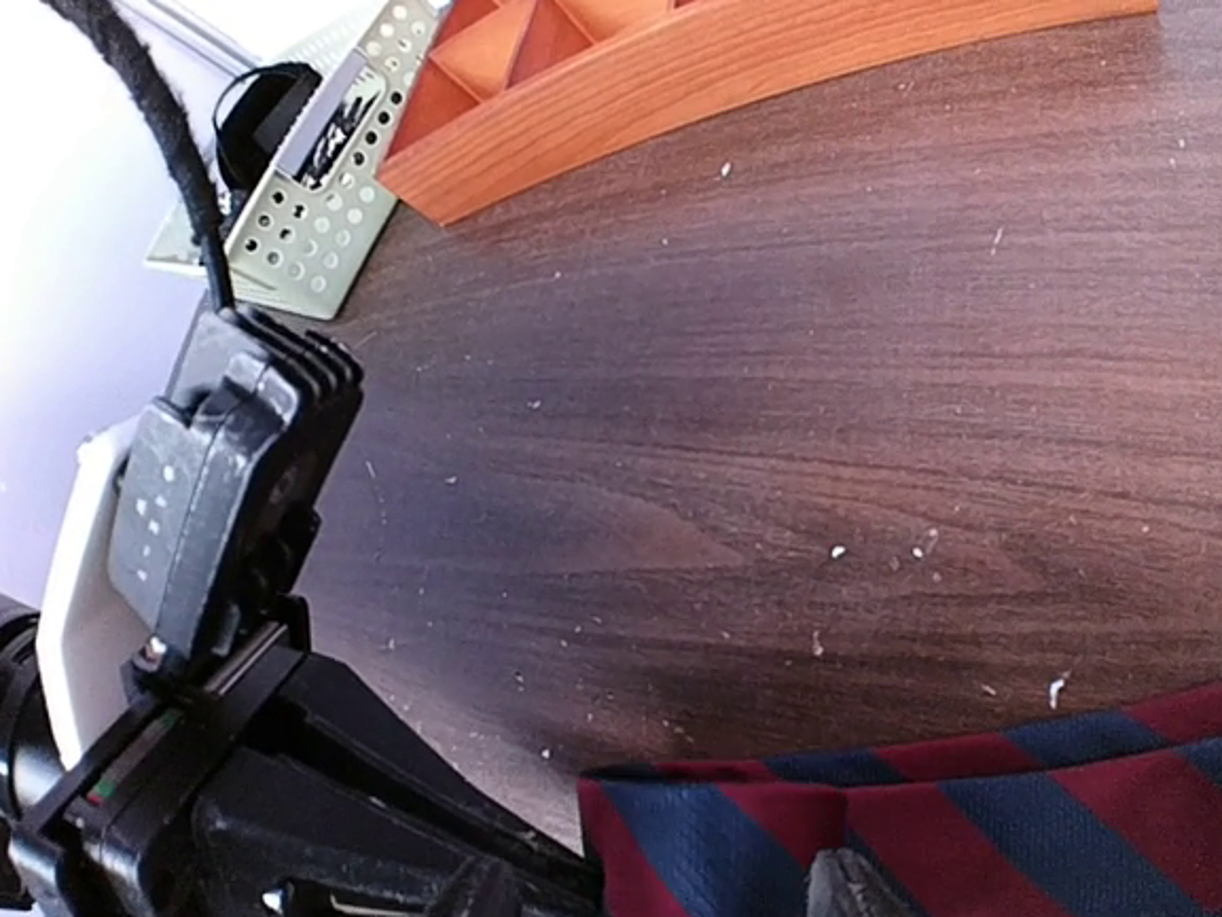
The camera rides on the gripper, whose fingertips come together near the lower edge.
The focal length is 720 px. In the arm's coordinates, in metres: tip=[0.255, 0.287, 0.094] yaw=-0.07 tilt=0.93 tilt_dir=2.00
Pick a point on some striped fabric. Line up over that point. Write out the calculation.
Striped fabric: at (1140, 837)
Going straight down, the gripper lands at: (784, 855)
Gap right in the picture ≈ 0.070 m
Gap up in the picture ≈ -0.008 m (as if seen from straight overhead; perspective puts the point's pixel above the landing spot)
Picture right, in the arm's axes = (cos(yaw), sin(yaw)) = (cos(-0.07), sin(-0.07)) = (0.998, -0.070)
Picture up, in the arm's axes = (-sin(yaw), cos(yaw)) = (0.070, 0.998)
Move = gap right × picture right + gap up × picture up = 0.070 × (0.998, -0.070) + (-0.008) × (0.070, 0.998) = (0.069, -0.013) m
Target = tip + move = (0.255, 0.287) + (0.069, -0.013) = (0.324, 0.274) m
Length of the move = √(0.069² + (-0.013)²) = 0.070 m
Lined up already (within 0.02 m)? 0.070 ≥ 0.02, so no
